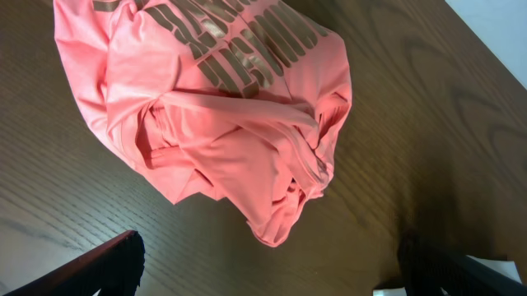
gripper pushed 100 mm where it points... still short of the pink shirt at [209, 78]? Yes.
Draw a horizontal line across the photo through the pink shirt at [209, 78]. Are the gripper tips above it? No.
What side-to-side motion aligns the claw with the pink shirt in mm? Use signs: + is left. 54
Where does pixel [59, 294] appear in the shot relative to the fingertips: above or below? Below.
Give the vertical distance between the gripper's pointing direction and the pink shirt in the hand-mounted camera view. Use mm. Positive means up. 18
